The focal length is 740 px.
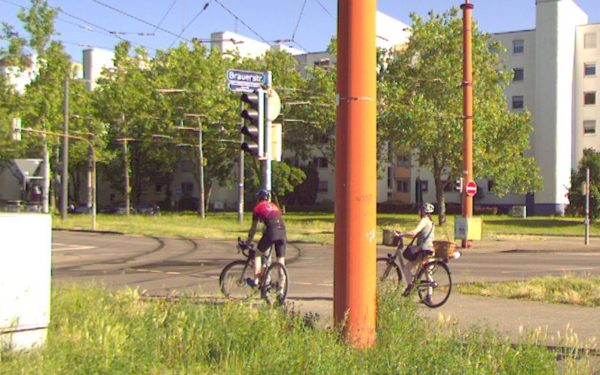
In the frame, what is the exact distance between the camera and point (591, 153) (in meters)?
57.3

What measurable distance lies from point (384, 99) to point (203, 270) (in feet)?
121

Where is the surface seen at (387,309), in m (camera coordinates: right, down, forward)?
(0.82, 1.08, 6.77)

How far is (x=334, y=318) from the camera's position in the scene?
749 cm

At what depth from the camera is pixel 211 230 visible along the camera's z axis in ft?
127

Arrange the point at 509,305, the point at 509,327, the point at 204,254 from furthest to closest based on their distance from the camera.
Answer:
the point at 204,254, the point at 509,305, the point at 509,327

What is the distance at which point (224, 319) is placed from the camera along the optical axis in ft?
25.8

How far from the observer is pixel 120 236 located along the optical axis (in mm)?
35299

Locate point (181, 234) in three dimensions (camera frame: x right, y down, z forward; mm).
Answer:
(-5615, 2190, 37060)

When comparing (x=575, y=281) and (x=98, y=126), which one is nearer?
(x=575, y=281)

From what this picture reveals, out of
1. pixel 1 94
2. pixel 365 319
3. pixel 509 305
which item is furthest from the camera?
pixel 1 94

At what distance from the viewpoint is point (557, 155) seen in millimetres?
67999

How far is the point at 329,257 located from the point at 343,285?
314 millimetres

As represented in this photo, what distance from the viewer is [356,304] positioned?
7.55 meters

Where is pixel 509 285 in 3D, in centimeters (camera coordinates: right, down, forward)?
(384, 171, 1319)

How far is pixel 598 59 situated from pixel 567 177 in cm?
1692

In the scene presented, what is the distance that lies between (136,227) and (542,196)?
41409mm

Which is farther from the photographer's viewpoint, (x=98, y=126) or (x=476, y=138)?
(x=98, y=126)

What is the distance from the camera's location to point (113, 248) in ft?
90.3

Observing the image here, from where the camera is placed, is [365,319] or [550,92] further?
[550,92]

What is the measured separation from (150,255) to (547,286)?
48.5ft

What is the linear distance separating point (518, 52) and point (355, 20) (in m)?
71.2

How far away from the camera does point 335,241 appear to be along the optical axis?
25.0 ft
